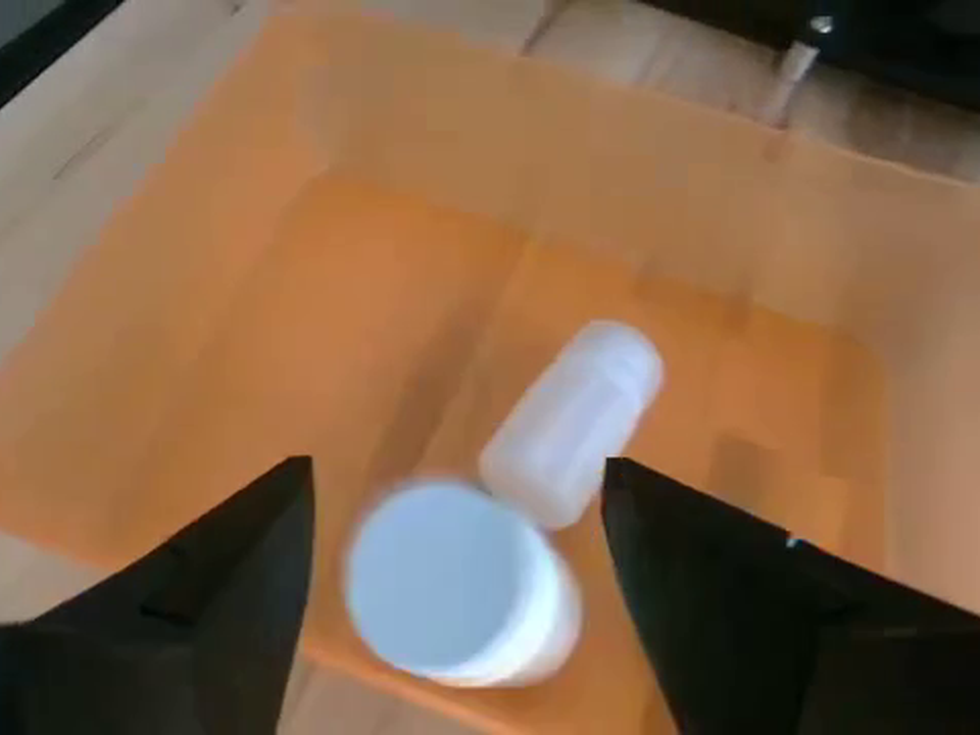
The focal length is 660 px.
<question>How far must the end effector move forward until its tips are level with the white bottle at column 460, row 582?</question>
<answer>Close to 0.3 in.</answer>
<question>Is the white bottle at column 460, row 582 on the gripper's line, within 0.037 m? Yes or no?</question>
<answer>Yes</answer>
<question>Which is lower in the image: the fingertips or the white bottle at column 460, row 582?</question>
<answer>In the image, the white bottle at column 460, row 582 appears lower than the fingertips.</answer>
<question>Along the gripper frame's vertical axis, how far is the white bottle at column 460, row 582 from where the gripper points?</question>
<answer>Go 1.0 in down.</answer>
